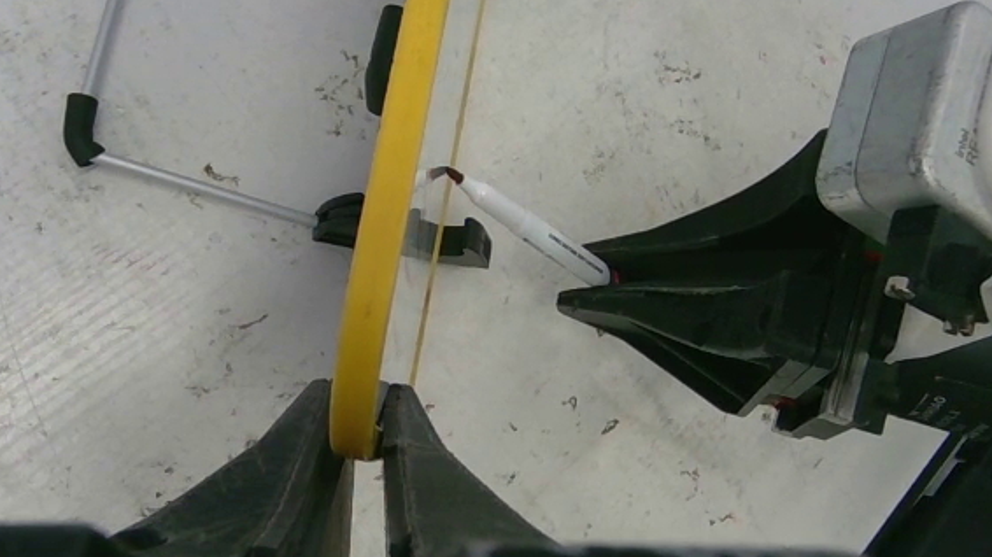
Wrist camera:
Q: How far forward of the tool tip is the marker seen at [593, 267], along the tool axis, in centimetres? Roughly is fine. Leave out the unit.
A: 11
Q: Which way should the end effector shift to line up with the marker seen at [593, 267], left or right?
A: right
